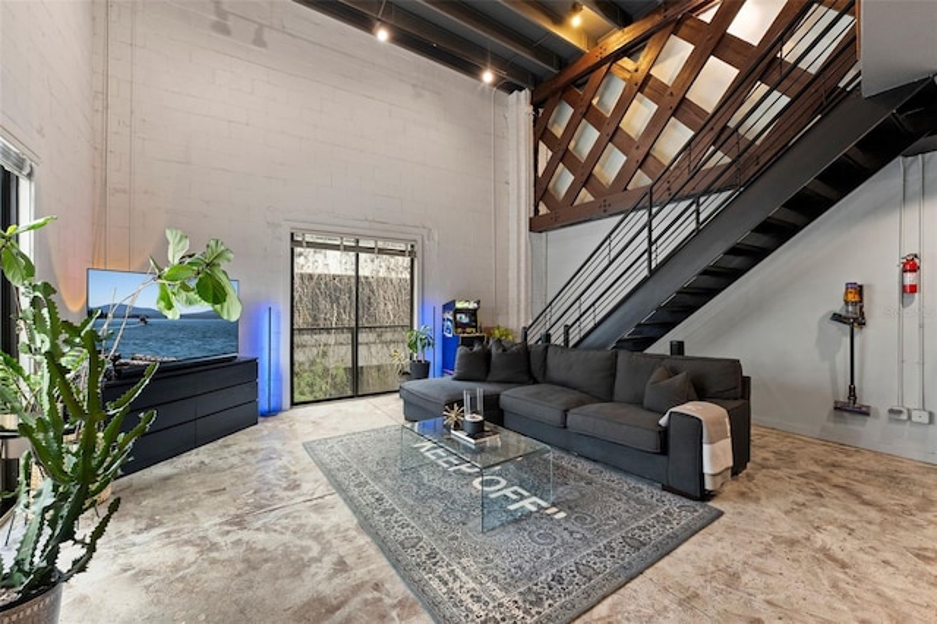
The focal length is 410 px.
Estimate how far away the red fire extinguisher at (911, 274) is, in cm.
352.5
